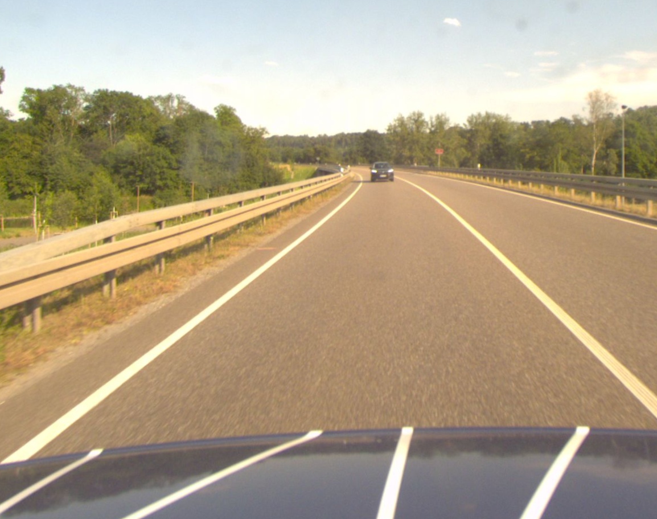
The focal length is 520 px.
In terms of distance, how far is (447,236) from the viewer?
35.2ft

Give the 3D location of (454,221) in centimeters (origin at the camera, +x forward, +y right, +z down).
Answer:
(1283, 327, -91)

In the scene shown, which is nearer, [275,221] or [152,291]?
[152,291]

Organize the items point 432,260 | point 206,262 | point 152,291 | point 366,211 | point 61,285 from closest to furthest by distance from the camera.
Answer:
point 61,285, point 152,291, point 432,260, point 206,262, point 366,211

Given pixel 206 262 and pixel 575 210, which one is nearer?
pixel 206 262

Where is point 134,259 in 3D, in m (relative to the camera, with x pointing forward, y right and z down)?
(6.97, -2.30, -0.04)

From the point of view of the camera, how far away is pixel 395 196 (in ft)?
77.7

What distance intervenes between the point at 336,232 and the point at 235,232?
2298 millimetres

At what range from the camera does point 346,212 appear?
685 inches

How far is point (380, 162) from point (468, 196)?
23.0m

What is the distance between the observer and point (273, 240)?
12.1 metres

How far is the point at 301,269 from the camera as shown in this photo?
8.61m

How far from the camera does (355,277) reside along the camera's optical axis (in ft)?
25.4

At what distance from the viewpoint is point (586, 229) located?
1051 cm

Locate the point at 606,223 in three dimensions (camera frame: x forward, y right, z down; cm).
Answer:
(1127, 655, -76)

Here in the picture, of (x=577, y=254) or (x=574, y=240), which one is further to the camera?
(x=574, y=240)

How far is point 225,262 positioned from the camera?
9586mm

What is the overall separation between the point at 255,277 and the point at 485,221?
7.06m

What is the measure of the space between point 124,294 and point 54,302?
7.72ft

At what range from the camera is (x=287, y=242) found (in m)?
11.6

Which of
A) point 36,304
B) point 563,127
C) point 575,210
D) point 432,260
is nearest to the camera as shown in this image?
point 36,304

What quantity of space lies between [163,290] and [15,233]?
55.1 metres

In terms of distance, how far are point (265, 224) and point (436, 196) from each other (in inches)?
386
